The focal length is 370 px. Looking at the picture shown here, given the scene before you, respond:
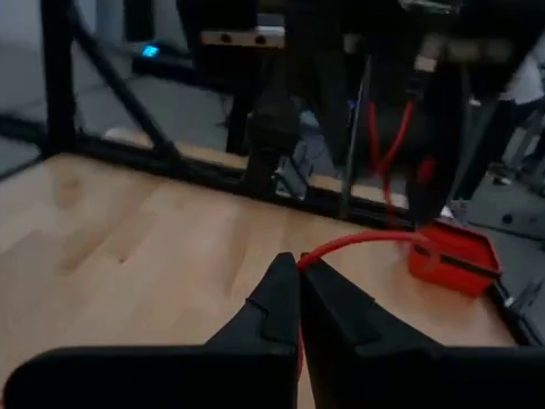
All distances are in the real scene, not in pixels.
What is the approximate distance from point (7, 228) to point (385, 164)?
457 millimetres

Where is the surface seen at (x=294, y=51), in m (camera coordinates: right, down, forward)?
(0.011, -0.079, 0.191)

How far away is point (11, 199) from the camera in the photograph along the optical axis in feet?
1.59

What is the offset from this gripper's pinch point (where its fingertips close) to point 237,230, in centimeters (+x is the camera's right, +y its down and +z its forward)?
(-5.9, 1.8, 42.4)

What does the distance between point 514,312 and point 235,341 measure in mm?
515

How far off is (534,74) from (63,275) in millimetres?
2759

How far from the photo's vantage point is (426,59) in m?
0.20

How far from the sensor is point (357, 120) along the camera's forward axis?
0.17 metres

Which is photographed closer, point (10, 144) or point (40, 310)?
point (40, 310)

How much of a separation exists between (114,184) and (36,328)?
29.5cm

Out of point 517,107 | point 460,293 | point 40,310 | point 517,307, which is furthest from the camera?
point 517,107

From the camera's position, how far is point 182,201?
1.880 feet

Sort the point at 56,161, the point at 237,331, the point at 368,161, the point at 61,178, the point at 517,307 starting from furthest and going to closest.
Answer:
the point at 56,161
the point at 61,178
the point at 517,307
the point at 368,161
the point at 237,331

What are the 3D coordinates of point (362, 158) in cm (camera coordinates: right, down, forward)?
(4.1, -2.1, 16.8)

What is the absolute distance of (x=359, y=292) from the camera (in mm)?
76

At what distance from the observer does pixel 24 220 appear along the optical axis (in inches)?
17.75

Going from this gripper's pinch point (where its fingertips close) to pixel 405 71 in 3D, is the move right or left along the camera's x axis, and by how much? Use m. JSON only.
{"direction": "right", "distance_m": 0.058}

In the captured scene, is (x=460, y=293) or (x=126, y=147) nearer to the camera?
(x=460, y=293)

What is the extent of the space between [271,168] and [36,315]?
1.291ft

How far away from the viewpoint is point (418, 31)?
0.593 ft

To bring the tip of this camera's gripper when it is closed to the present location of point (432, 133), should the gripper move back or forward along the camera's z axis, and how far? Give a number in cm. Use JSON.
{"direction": "forward", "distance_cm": 7.5}

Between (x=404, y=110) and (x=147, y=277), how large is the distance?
33.4 centimetres

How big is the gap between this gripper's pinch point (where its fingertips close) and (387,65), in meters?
0.12

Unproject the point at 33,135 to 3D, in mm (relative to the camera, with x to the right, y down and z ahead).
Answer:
(-424, -122, 634)

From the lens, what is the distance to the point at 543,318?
6.010 ft

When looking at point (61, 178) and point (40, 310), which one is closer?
point (40, 310)

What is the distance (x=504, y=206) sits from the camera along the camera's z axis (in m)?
2.99
